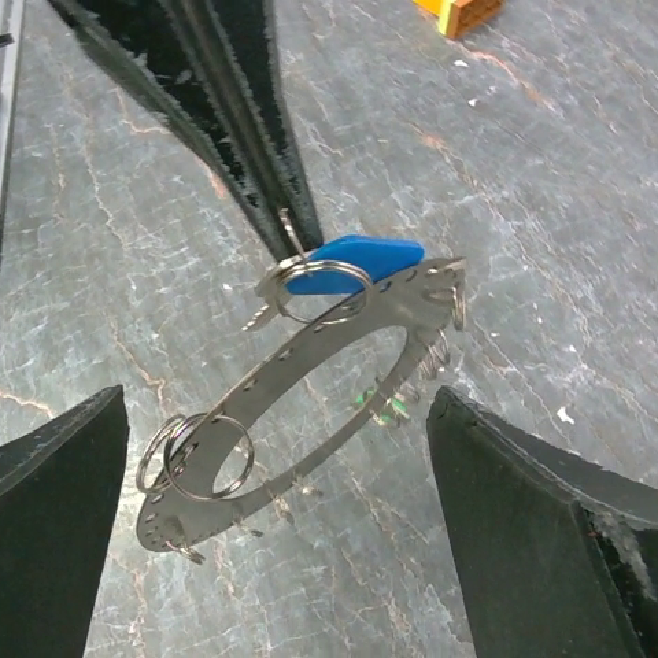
Fingertips: closer than 1.1in to the blue key?
[1] Yes [2] No
=> [2] No
